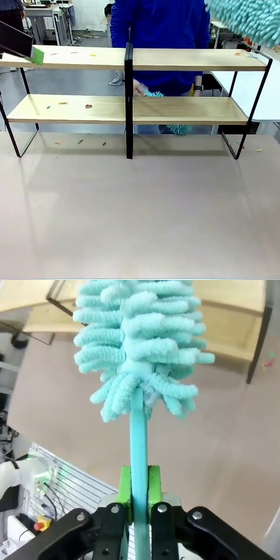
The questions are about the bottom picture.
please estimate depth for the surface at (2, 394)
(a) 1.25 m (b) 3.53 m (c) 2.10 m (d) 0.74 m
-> c
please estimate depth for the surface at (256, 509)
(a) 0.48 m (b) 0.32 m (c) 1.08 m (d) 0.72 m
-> a
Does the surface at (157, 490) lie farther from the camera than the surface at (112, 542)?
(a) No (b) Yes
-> b
